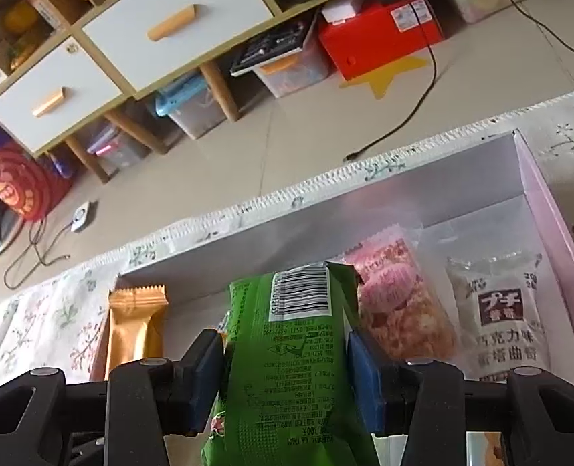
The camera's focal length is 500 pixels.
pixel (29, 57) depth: 1016 millimeters.
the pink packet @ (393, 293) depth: 204 millimeters.
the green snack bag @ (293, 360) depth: 123 millimeters.
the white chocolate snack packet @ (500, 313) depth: 182 millimeters.
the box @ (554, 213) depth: 179 millimeters.
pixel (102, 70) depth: 997 millimeters.
